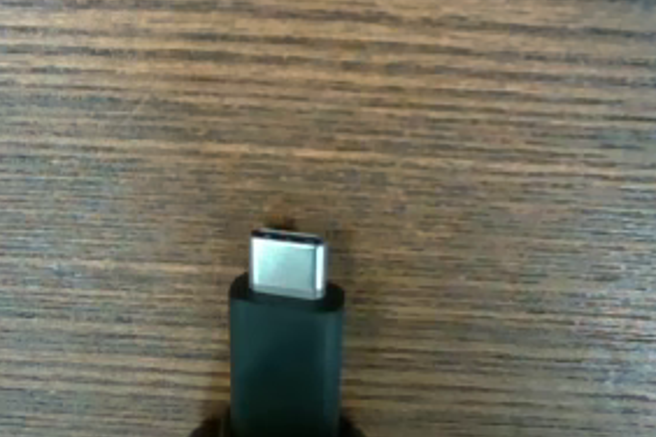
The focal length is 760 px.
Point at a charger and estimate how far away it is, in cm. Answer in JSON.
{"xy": [282, 294], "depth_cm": 8.0}
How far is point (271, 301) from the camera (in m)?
0.080
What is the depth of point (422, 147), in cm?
7.5
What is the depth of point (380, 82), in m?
0.072
